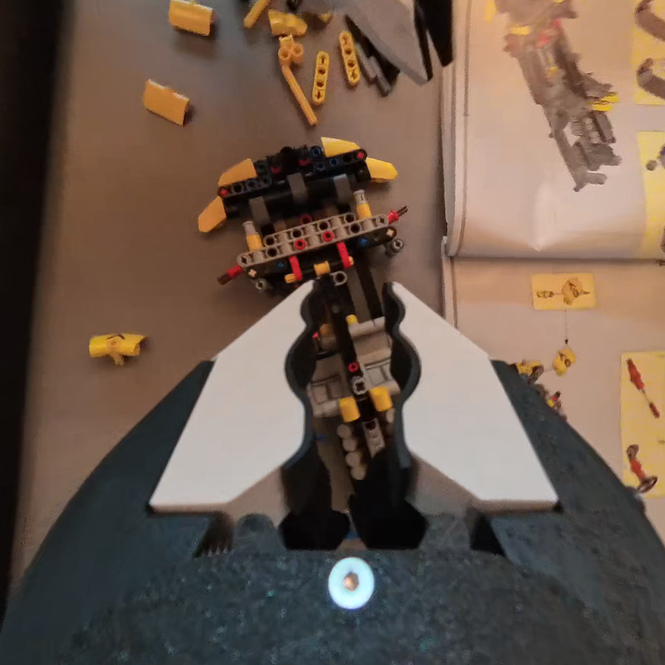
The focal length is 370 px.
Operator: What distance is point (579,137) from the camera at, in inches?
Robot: 8.9 in
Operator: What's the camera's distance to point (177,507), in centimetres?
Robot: 6.5 cm
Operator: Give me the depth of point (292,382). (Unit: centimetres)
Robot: 9.1 cm
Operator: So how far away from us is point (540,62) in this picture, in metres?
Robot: 0.231 m
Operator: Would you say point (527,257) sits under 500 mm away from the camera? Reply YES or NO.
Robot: YES
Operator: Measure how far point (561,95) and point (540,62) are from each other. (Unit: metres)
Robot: 0.026 m
